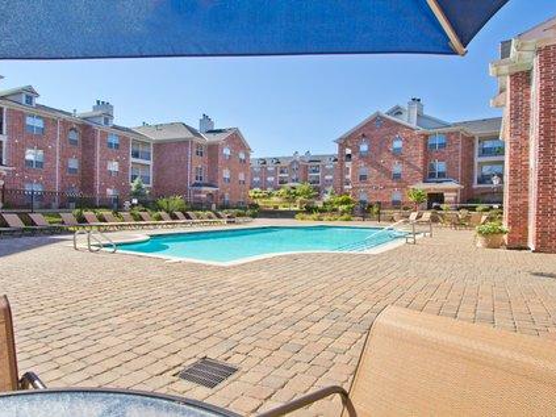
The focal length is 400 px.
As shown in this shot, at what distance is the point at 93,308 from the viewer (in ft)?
17.0

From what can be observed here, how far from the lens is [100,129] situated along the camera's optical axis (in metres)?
34.8

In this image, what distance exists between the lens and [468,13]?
2.09 meters

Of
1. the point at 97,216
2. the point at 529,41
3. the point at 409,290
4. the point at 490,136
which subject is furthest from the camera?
the point at 490,136

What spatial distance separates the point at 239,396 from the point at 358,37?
2617 millimetres

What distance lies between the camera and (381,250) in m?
12.6

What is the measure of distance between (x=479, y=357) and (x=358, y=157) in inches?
1756

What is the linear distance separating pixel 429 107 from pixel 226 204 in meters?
25.3

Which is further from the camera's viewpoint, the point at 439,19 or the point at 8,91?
the point at 8,91

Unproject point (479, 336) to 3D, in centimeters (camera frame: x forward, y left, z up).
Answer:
(167, -80, -51)

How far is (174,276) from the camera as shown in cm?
751

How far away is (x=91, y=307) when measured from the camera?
206 inches

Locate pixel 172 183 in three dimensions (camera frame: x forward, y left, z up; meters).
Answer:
(42.07, 11.27, 2.66)

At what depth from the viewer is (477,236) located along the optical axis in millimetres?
14706

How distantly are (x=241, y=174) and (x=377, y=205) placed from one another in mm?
19667

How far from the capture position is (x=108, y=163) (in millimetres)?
35891

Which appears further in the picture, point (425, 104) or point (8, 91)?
point (425, 104)

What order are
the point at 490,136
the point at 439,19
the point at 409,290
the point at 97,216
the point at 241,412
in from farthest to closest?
the point at 490,136
the point at 97,216
the point at 409,290
the point at 241,412
the point at 439,19

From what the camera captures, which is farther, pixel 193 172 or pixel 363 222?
pixel 193 172

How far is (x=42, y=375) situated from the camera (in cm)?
312

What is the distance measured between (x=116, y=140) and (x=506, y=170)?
3220 cm

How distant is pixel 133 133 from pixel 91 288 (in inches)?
1395

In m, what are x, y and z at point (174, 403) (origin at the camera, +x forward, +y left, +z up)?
(1.43, 0.38, -0.71)
